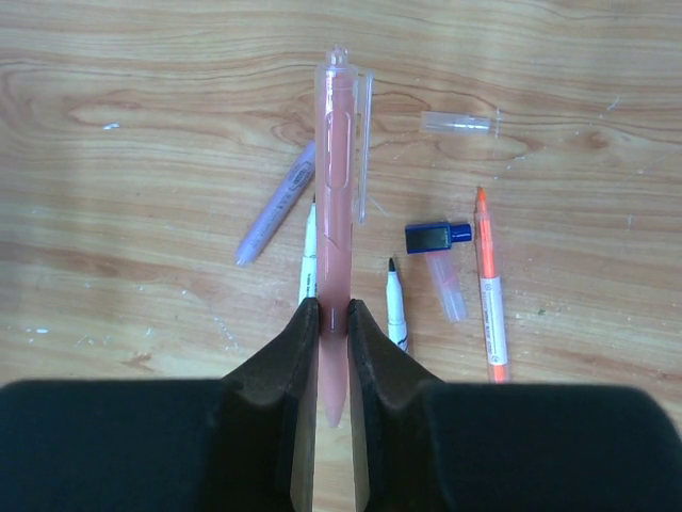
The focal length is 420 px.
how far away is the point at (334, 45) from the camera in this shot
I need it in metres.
0.207 m.
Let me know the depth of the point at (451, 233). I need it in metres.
0.209 m.
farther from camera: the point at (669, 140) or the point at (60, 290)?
The point at (60, 290).
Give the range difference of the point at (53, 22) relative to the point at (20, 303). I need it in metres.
-0.050 m.
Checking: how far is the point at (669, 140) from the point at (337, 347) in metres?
0.181 m.
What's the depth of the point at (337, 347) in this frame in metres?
0.146 m.
